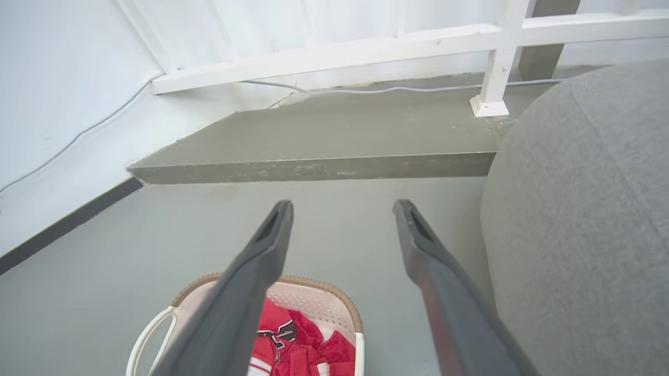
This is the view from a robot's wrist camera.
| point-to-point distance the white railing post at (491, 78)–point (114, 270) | 99.6 centimeters. |
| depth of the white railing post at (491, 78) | 54.5 centimeters. |
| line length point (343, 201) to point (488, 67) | 43.5 centimeters. |
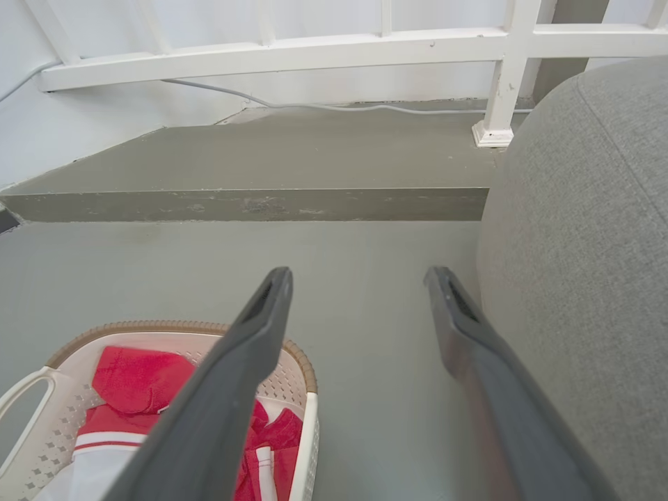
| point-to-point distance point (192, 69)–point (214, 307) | 41.9 centimeters. |
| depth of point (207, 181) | 65.5 centimeters. |
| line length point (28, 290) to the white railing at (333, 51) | 68.7 centimeters. |
